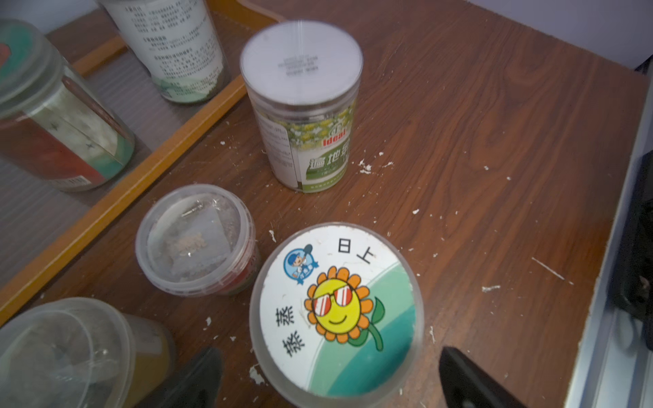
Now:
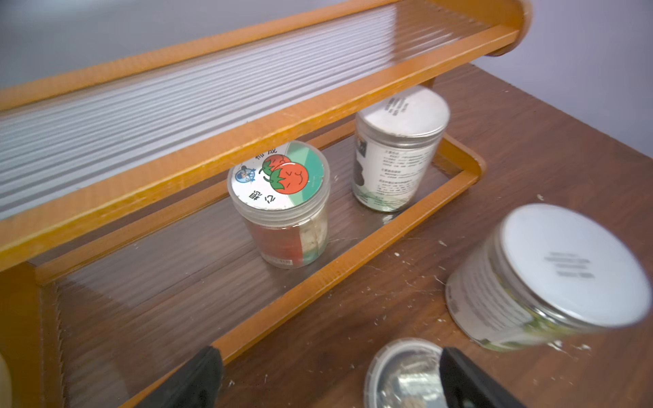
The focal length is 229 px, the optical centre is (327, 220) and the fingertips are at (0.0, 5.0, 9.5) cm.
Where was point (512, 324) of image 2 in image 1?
[288, 149]
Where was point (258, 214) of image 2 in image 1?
out of view
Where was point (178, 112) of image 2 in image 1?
out of view
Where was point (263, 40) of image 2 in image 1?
out of view
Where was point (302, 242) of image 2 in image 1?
[66, 145]
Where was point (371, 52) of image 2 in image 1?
out of view
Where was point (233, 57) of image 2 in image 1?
out of view
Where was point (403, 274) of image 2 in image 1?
[230, 158]
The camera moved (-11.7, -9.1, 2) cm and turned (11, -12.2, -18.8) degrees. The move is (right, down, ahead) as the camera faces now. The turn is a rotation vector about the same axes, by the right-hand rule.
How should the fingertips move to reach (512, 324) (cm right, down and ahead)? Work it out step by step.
Match in image 1: (288, 149)
Lens distortion: small
With the camera's turn undone = (288, 149) rotated by (-11, 12.2, 18.8) degrees = (354, 194)
Shift in x = 354 − 512 = -158 px
Pixels from centre = 354 − 327 = 27 px
Depth = (focal length × move right − pixels from centre × move ahead) ÷ shift = (229 × (-11.7) − 27 × 2) ÷ (-158) = (-2679.3 − 54) ÷ (-158) = -2733.3 ÷ (-158) = 17.3 cm
Right of the camera ≈ 14.0 cm
Down from the camera ≈ 7.3 cm
Offset = (right, down, depth) − fingertips = (14.0, 7.3, 17.3) − (0.0, 5.0, 9.5) = (14.0, 2.3, 7.8) cm
Between the fingers? no
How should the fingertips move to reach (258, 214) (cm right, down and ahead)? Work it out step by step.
Match in image 1: out of view, so can't triangulate
Estimated depth ≈ 17.9 cm
Right of the camera = (x − centre x) × depth ÷ focal length = (258 − 327) × 17.9 ÷ 229 = -5.4 cm
Down from the camera = (y − centre y) × depth ÷ focal length = (214 − 220) × 17.9 ÷ 229 = -0.5 cm
Offset = (right, down, depth) − fingertips = (-5.4, -0.5, 17.9) − (0.0, 5.0, 9.5) = (-5.4, -5.5, 8.4) cm
Between the fingers? no
